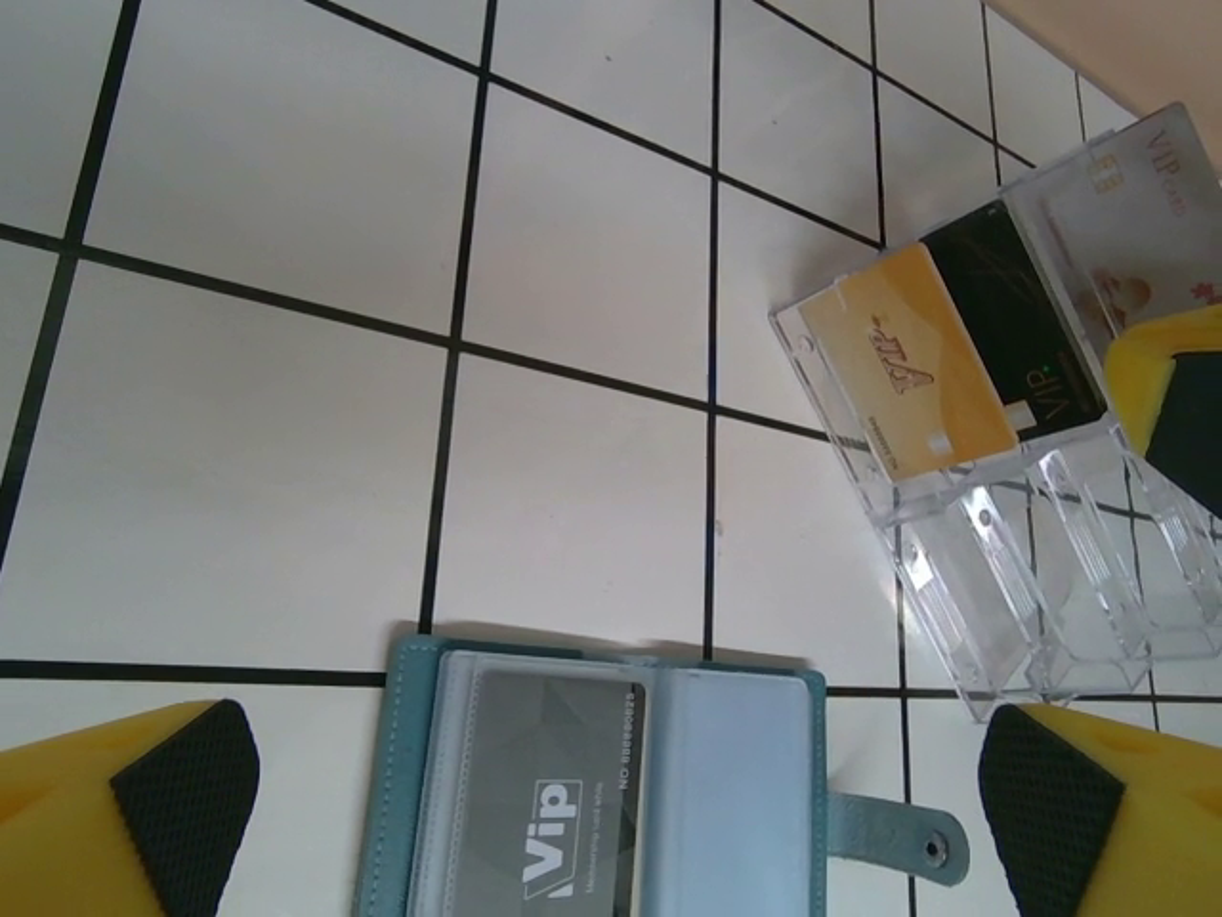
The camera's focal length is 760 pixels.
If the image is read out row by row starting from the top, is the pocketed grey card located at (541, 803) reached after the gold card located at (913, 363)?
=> Yes
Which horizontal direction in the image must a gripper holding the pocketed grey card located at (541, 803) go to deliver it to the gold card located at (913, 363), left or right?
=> Right
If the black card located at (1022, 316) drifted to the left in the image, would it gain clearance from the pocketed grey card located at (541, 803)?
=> No
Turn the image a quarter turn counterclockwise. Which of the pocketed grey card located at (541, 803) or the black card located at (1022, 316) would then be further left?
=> The black card
